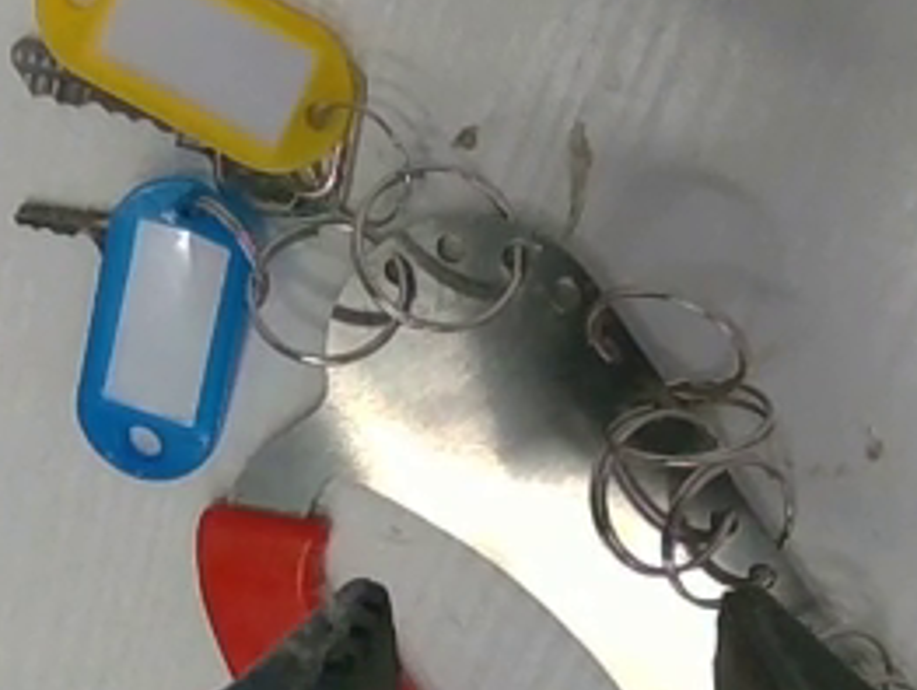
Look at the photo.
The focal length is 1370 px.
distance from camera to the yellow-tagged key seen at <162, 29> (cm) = 19.1
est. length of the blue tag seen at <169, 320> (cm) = 4.7
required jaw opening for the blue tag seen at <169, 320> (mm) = 23
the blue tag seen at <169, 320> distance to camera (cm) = 20.1
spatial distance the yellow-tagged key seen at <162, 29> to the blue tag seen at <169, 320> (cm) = 4.1
